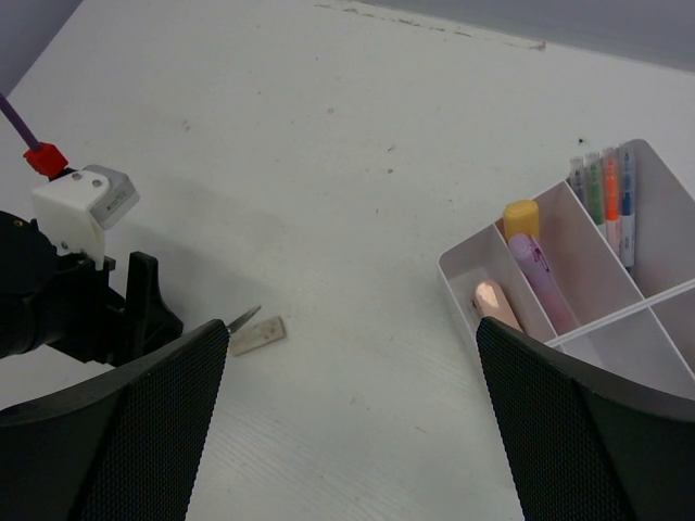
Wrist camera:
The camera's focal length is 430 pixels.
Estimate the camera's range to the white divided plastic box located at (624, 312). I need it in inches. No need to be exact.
Approximately 10 in.
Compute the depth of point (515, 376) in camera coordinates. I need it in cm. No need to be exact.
About 11 cm.
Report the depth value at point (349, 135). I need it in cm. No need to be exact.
Point (349, 135) sits about 47 cm away.
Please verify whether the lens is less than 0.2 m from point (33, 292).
nope
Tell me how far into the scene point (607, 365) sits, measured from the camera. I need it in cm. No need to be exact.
I'd estimate 34 cm.
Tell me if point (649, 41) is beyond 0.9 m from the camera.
nope
